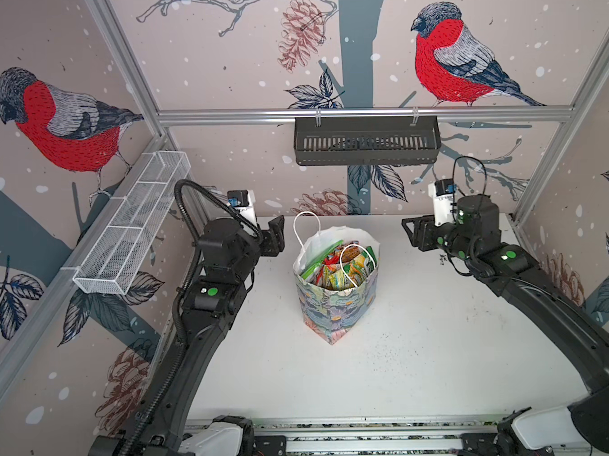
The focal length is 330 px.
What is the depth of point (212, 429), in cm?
60.1
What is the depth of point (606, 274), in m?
0.828
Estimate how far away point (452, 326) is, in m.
0.952
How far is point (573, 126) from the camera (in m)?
0.960
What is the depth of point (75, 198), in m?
0.699
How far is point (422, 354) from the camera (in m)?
0.902
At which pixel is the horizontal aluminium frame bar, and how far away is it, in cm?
(298, 116), 93.2 cm
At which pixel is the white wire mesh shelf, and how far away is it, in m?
(109, 267), 0.710 m
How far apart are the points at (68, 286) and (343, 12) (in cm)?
84.8
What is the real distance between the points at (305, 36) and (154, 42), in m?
0.376
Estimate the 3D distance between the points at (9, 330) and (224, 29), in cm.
77.2
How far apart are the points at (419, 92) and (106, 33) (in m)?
0.788
